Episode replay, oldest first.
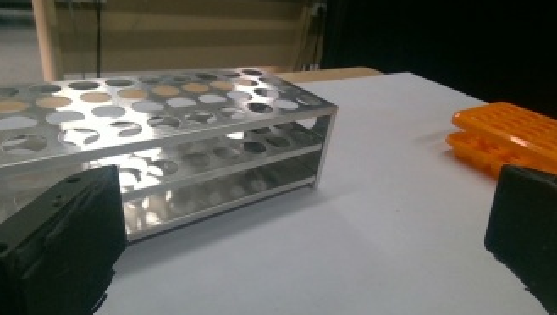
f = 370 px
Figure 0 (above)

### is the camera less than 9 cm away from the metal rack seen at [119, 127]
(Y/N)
N

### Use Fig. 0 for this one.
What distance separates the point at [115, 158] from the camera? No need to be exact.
21 cm

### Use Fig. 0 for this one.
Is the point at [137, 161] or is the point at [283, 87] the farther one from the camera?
the point at [283, 87]

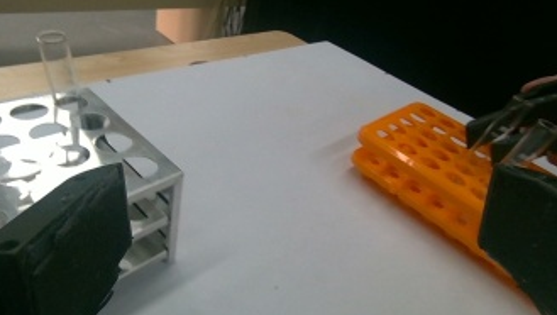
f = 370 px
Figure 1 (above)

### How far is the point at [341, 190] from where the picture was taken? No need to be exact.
33 cm

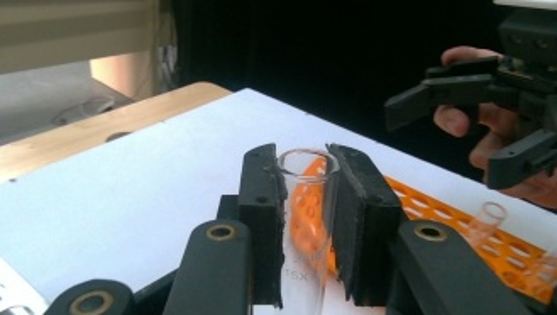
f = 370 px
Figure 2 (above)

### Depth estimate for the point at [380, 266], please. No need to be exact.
8 cm

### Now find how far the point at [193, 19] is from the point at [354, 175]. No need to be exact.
148 cm

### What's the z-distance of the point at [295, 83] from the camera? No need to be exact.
135 cm

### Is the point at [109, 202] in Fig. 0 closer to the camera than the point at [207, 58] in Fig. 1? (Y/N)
Y

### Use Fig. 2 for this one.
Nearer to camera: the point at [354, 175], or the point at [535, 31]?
the point at [354, 175]

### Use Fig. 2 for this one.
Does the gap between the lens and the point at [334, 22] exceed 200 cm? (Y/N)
N

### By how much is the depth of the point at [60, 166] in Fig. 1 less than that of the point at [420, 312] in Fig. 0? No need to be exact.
4 cm

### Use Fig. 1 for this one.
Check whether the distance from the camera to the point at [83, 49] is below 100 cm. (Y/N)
N

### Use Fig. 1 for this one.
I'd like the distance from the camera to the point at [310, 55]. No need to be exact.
58 cm

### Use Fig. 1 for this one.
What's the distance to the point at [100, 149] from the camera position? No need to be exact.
19 cm

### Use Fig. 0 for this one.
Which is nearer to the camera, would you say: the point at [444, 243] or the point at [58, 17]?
the point at [444, 243]

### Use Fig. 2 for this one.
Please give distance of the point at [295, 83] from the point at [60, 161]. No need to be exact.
103 cm

